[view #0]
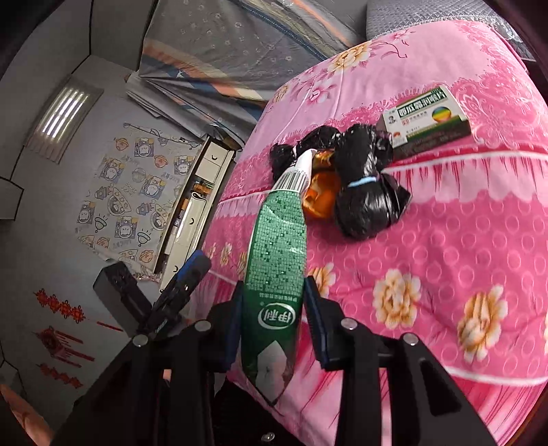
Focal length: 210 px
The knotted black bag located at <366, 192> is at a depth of eighteen centimetres.
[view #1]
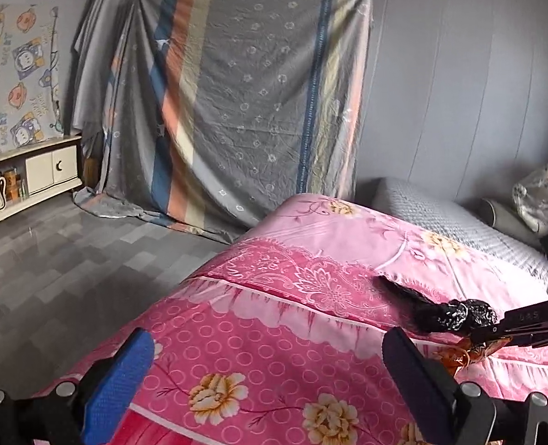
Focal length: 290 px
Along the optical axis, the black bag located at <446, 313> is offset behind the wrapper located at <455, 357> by four centimetres.
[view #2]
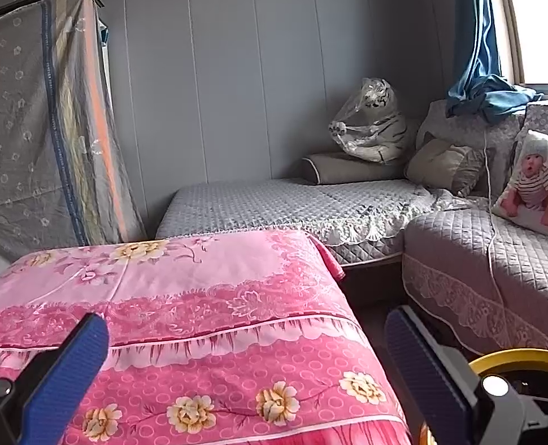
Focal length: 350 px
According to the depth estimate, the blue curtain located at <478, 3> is one hundred thirty-nine centimetres from the camera.
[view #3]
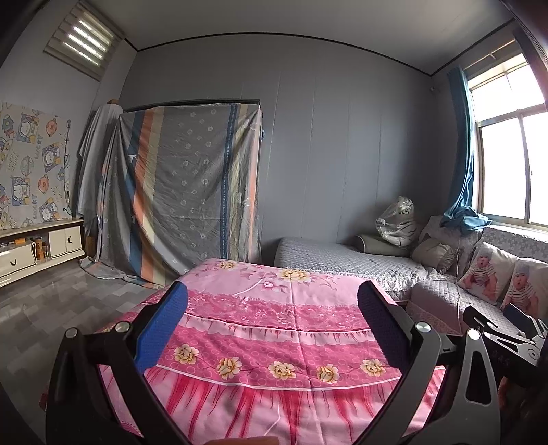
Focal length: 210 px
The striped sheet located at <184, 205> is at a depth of one hundred sixty-two centimetres.
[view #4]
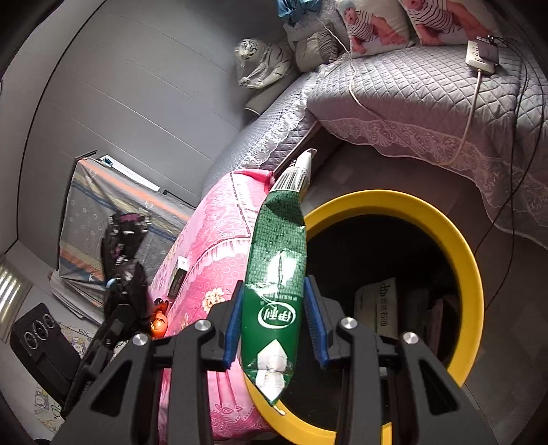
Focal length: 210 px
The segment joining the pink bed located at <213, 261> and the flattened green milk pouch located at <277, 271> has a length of thirty-one centimetres.
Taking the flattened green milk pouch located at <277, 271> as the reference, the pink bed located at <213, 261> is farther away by twenty-eight centimetres.
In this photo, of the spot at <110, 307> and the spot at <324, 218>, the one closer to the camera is the spot at <110, 307>.
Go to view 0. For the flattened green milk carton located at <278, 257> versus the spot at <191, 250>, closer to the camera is the flattened green milk carton located at <278, 257>.
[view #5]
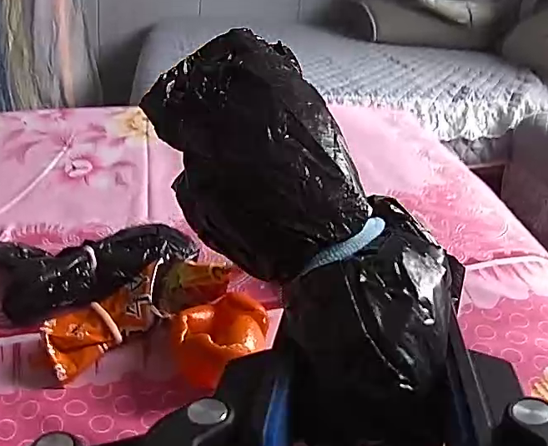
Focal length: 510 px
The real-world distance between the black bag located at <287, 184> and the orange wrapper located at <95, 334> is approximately twenty-four centimetres.
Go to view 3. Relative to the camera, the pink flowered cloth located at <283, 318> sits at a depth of forty-eight centimetres.
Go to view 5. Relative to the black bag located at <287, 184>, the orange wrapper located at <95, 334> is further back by nineteen centimetres.
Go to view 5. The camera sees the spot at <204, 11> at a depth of one hundred eighty-six centimetres.
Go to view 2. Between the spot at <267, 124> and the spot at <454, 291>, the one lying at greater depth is the spot at <267, 124>.
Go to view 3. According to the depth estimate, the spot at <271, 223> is two hundred fifteen centimetres from the camera.
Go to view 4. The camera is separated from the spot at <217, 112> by one hundred seventy-one centimetres.
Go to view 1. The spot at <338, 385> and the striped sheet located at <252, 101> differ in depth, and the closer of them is the spot at <338, 385>.
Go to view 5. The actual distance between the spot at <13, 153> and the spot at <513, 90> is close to one hundred thirty-one centimetres.
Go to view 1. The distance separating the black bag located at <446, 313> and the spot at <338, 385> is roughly eighteen centimetres.
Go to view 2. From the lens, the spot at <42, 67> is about one hundred twenty-four centimetres away.
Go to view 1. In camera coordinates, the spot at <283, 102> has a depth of one hundred thirty-eight centimetres.
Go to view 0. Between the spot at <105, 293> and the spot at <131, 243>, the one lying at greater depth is the spot at <131, 243>.
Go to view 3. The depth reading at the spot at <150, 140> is one hundred fifty-six centimetres.
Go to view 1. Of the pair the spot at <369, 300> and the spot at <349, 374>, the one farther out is the spot at <369, 300>.
